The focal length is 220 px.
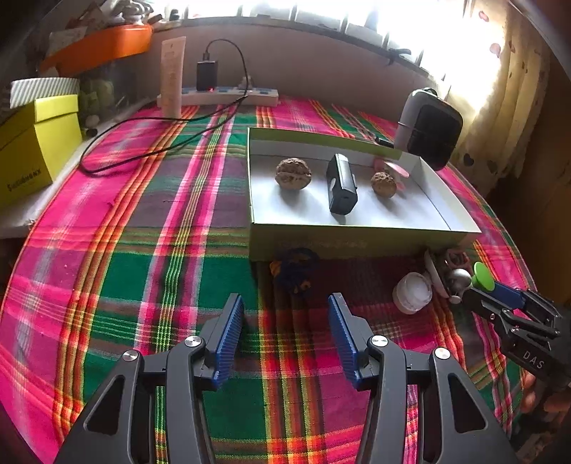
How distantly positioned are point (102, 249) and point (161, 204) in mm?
66

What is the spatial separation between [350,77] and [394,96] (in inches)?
6.45

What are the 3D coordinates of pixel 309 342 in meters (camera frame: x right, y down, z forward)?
(0.014, 0.058, 0.119)

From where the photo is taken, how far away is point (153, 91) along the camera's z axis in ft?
1.311

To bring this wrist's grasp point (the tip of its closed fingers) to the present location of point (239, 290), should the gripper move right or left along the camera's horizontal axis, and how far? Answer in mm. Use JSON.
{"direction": "left", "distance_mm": 28}

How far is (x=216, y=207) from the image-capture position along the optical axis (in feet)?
0.571

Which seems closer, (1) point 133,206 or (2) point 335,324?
(2) point 335,324

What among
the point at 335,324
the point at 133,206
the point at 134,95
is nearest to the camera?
the point at 335,324

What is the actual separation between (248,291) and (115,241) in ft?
0.380

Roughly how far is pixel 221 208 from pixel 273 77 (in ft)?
1.610

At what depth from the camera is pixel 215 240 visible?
0.154m

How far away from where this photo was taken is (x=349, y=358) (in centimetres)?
7.4

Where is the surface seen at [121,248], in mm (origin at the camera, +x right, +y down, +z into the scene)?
(-125, 4, 134)

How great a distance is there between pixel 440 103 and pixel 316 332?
37.8cm

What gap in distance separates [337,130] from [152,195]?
313 mm

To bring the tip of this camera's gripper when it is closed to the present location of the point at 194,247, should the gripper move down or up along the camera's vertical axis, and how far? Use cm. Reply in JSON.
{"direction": "up", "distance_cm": 3.2}

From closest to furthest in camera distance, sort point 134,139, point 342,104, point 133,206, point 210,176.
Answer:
point 133,206, point 210,176, point 134,139, point 342,104

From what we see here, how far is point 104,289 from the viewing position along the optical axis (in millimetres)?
111

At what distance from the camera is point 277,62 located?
42.6 cm

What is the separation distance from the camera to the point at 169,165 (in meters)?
0.205

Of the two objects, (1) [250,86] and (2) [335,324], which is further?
(1) [250,86]

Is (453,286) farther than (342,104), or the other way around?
(342,104)

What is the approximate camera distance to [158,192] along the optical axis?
0.176 meters

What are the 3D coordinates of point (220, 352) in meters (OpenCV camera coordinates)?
(-0.024, 0.041, 0.072)

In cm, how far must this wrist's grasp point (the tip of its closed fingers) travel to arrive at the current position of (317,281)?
2.8

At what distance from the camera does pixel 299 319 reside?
12.7cm

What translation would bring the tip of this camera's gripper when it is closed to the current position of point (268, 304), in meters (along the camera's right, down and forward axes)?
(-0.010, 0.003, 0.000)
